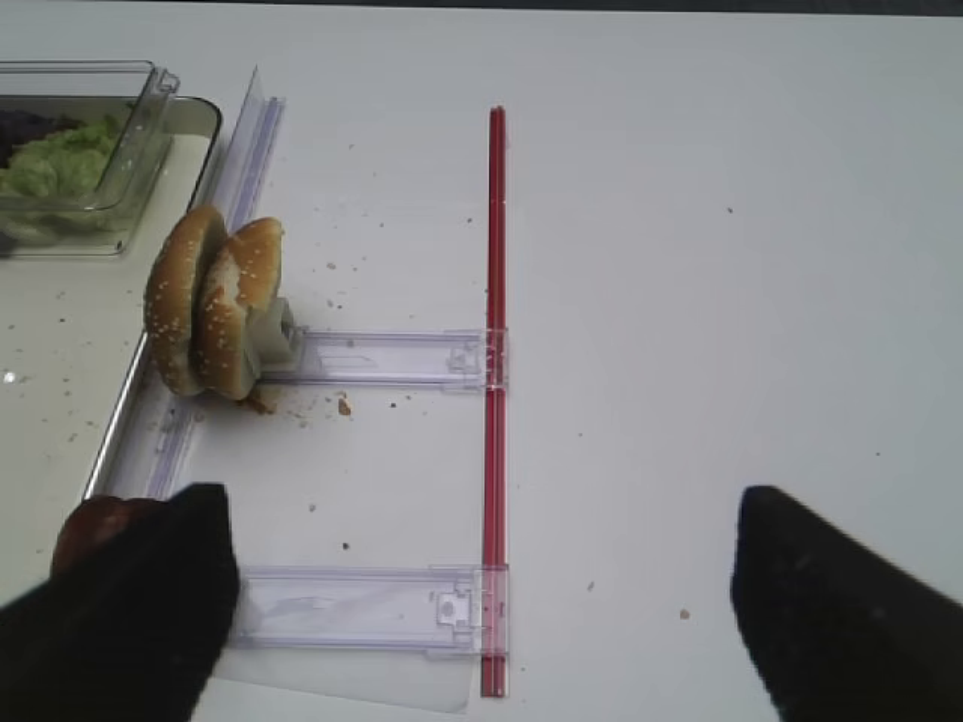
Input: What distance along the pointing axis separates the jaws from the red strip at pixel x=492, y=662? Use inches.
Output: 5.7 in
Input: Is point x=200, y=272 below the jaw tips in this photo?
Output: no
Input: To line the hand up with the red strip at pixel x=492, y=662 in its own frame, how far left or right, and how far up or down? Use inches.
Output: right 0.2 in and down 6.8 in
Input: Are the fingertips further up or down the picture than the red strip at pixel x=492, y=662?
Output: up
